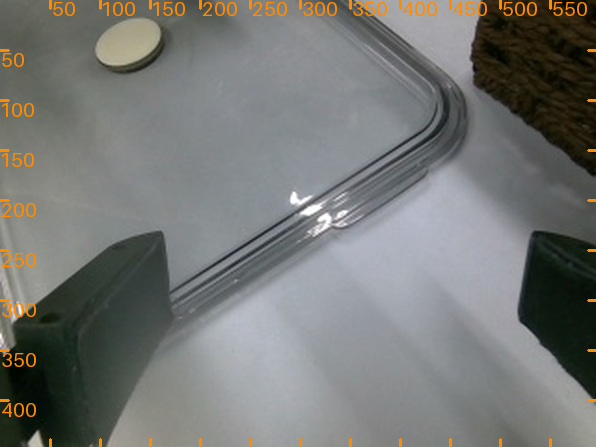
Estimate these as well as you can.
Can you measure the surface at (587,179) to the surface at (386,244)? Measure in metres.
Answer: 0.075 meters
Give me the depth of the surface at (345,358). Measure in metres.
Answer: 0.126 meters
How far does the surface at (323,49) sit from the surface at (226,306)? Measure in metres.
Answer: 0.127 meters
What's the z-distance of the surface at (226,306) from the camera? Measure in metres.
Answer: 0.139 meters
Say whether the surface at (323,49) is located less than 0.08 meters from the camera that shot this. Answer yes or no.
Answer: No
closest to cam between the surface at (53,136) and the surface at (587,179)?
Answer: The surface at (587,179)
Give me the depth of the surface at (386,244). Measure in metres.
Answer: 0.141 meters
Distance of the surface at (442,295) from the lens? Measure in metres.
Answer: 0.130 meters
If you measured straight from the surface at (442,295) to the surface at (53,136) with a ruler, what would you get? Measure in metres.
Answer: 0.186 meters
